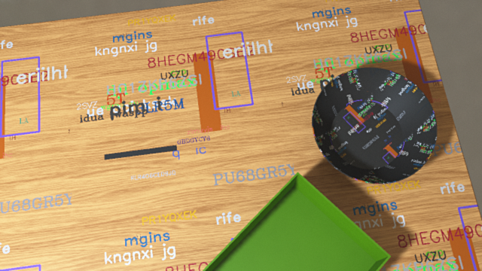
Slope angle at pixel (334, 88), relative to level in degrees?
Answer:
58 degrees
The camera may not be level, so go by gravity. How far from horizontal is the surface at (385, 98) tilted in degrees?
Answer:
53 degrees
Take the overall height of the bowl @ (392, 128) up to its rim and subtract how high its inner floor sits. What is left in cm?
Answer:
4.1 cm
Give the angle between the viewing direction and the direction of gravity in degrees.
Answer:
19 degrees
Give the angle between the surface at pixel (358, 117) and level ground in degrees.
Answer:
0 degrees
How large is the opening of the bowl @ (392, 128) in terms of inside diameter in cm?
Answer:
14.8 cm
